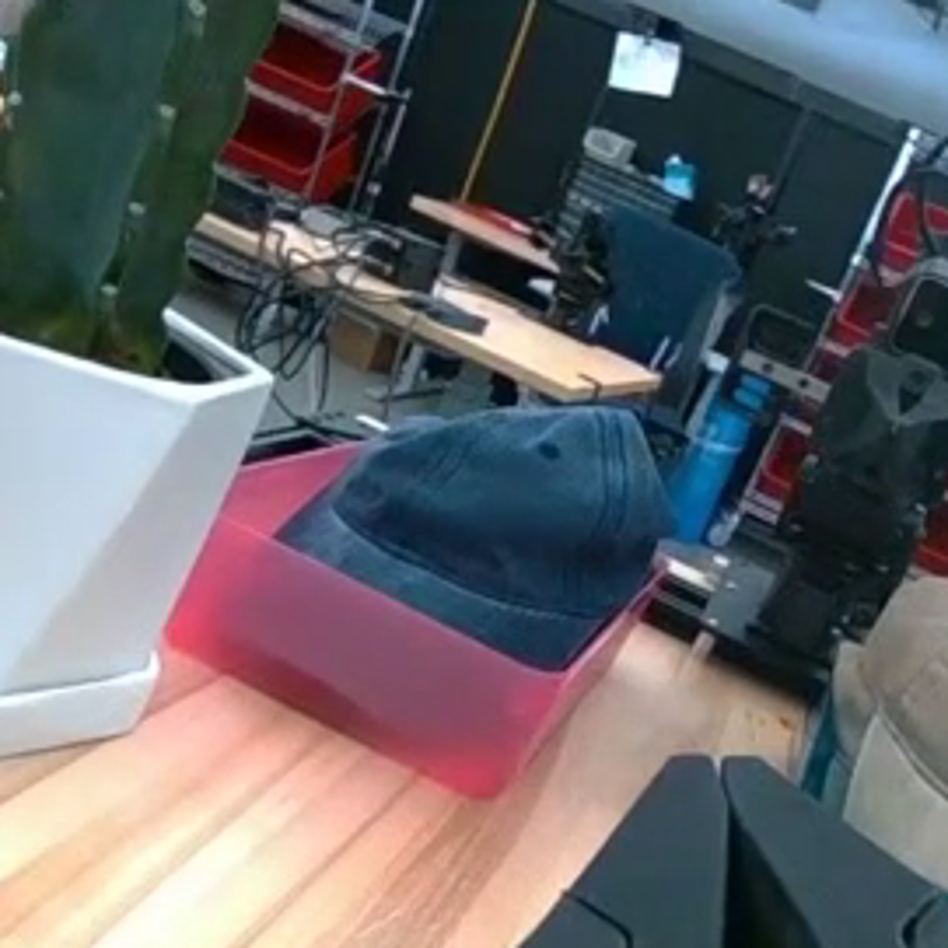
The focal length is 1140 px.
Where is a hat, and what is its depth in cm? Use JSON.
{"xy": [494, 515], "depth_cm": 52.4}
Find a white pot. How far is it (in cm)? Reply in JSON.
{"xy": [15, 470], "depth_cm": 34.2}
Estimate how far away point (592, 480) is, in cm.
53.3
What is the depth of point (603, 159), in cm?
489.2
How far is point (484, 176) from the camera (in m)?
5.018
